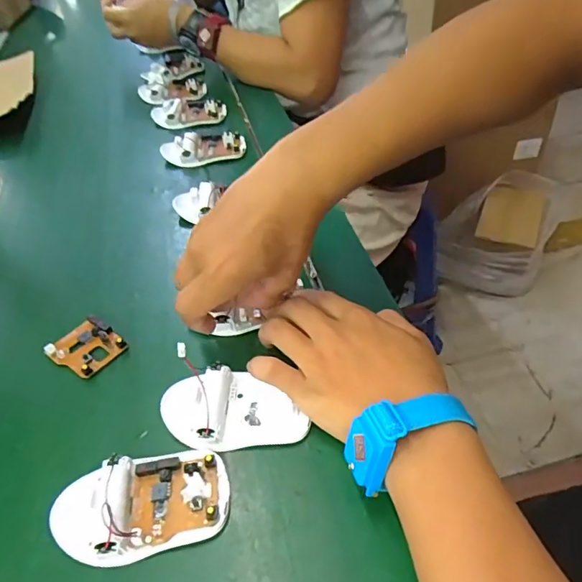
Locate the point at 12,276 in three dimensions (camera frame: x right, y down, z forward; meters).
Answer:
(-0.276, -0.014, 0.481)

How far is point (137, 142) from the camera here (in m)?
0.636

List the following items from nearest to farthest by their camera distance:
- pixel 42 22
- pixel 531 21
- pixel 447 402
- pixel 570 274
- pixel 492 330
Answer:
pixel 447 402 < pixel 531 21 < pixel 42 22 < pixel 492 330 < pixel 570 274

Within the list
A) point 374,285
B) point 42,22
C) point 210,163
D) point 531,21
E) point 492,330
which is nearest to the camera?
point 531,21

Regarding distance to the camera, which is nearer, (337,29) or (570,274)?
(337,29)

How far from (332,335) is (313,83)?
46.6cm

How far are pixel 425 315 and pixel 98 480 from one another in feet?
3.229

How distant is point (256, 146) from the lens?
58.7 centimetres

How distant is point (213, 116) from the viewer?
64.3 centimetres

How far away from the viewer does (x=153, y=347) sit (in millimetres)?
369

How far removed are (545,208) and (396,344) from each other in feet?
4.496

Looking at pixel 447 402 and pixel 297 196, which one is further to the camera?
pixel 297 196

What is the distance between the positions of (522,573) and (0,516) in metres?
0.335

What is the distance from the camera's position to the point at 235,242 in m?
0.298

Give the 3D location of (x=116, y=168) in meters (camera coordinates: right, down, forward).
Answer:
(-0.215, -0.151, 0.597)

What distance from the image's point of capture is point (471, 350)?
1.292m

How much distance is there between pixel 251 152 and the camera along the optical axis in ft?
1.907

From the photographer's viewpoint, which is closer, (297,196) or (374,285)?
(297,196)

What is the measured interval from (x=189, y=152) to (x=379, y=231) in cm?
40.1

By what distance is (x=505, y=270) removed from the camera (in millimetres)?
1352

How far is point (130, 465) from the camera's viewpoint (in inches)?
11.53

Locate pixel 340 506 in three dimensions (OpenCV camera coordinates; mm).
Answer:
(29, 126, 282)

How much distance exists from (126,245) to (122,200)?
8.6 centimetres
